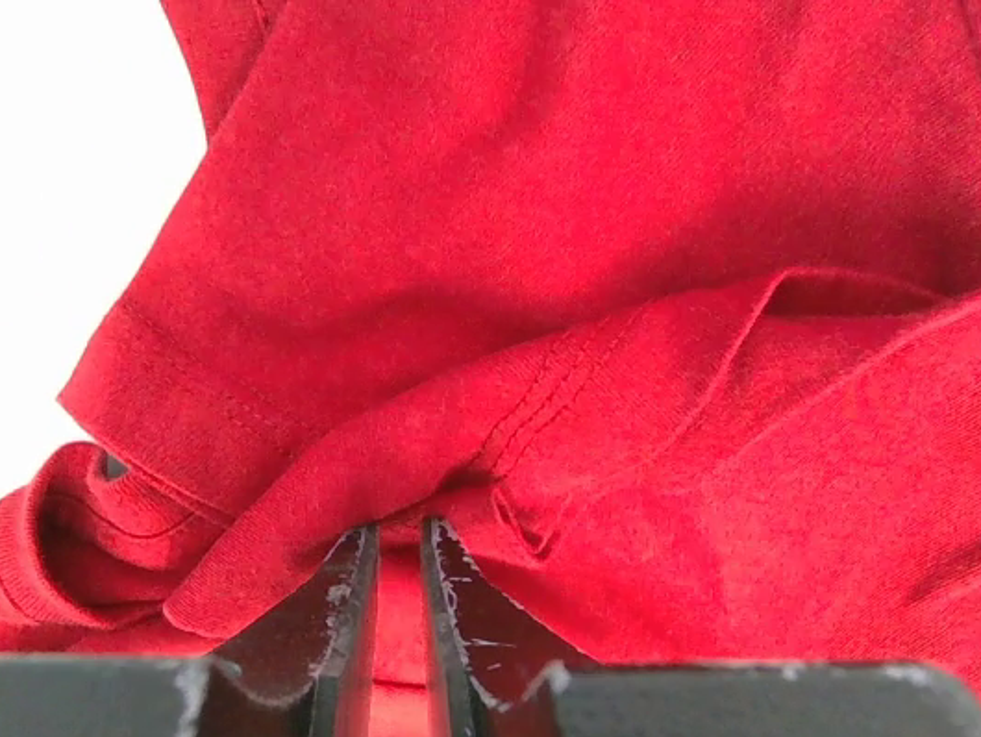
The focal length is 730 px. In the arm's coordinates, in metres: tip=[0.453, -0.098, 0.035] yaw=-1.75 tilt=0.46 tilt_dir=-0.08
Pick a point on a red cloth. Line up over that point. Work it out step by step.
Red cloth: pixel (583, 223)
Spot straight below the gripper: (395, 536)
Gap right in the picture ≈ 0.033 m
Gap up in the picture ≈ 0.062 m
Picture right, in the arm's axes = (cos(yaw), sin(yaw)) = (cos(-1.75), sin(-1.75)) = (-0.178, -0.984)
Picture up, in the arm's axes = (-sin(yaw), cos(yaw)) = (0.984, -0.178)
Move = gap right * picture right + gap up * picture up = 0.033 * (-0.178, -0.984) + 0.062 * (0.984, -0.178) = (0.055, -0.044) m
New position = tip + move = (0.453, -0.098) + (0.055, -0.044) = (0.508, -0.142) m
Length of the move = sqrt(0.055^2 + (-0.044)^2) = 0.070 m
Already lined up (within 0.02 m)? 0.070 >= 0.02, so no
